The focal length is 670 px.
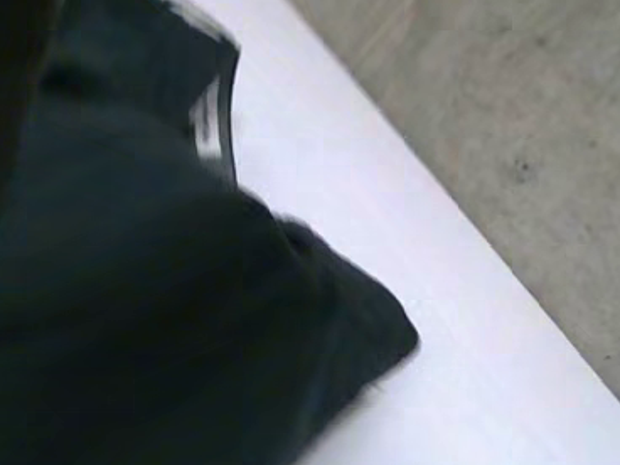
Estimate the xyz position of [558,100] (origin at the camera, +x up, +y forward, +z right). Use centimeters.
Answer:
(12.3, 60.2, 23.1)

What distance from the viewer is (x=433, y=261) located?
610 millimetres

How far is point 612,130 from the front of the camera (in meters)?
0.579

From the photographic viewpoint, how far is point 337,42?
730mm

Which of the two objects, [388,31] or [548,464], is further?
[388,31]

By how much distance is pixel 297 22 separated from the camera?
73.2 centimetres

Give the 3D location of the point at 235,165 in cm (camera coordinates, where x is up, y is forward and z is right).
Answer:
(5.6, 56.0, -6.2)

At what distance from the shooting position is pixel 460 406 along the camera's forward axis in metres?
0.531

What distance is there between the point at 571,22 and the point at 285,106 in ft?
0.901

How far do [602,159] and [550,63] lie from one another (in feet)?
0.331

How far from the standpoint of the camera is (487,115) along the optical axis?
25.41 inches

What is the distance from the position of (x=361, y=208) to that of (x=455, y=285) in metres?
0.112

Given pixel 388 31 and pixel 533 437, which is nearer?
pixel 533 437

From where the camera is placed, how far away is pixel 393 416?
19.45 inches

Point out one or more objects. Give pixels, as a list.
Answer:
- garment (98,405)

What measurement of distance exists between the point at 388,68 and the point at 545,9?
0.566 ft

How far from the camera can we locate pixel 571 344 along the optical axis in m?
0.640
